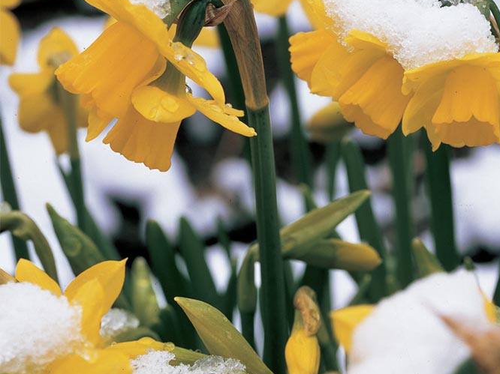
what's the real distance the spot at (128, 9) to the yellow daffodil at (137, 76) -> approximately 2.0 centimeters
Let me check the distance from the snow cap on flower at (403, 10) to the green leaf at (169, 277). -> approximately 16.9 centimeters
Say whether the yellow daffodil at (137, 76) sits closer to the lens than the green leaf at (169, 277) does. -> yes
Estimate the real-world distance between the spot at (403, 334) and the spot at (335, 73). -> approximately 9.2 centimeters
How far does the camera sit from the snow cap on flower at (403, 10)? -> approximately 30.0 centimeters
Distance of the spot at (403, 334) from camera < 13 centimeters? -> no
